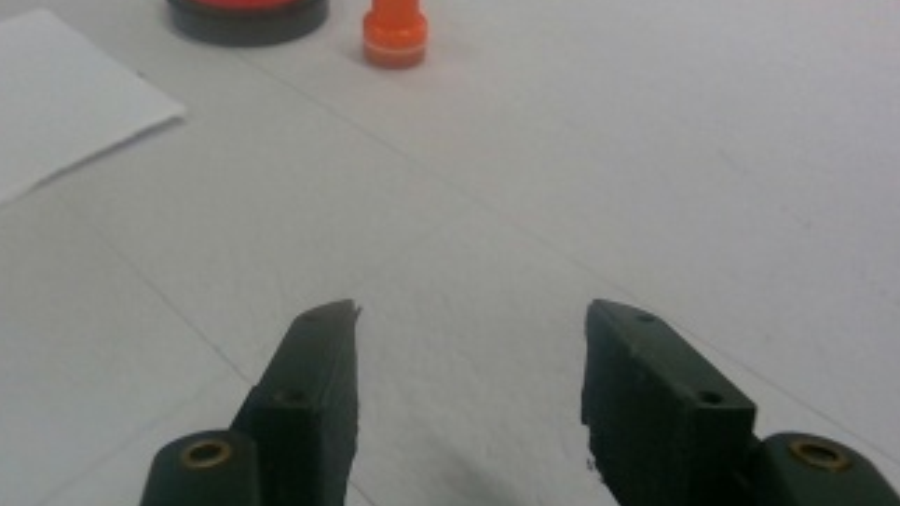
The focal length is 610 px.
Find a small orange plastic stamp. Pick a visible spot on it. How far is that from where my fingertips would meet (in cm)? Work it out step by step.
Where the fingertips would meet: at (466, 350), depth ≈ 11.2 cm
Small orange plastic stamp: at (392, 26), depth ≈ 23.3 cm
Forward = object depth - fingertip depth = 23.3 - 11.2 = 12.1 cm
Right of the fingertips ≈ -1.9 cm
Down from the fingertips ≈ -11.7 cm
Straight-line distance = sqrt(forward^2 + right^2 + down^2) = sqrt(12.1^2 + (-1.9)^2 + (-11.7)^2) = 16.9 cm
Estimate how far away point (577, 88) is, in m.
0.241
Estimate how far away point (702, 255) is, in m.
0.182
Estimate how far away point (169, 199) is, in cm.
18.5
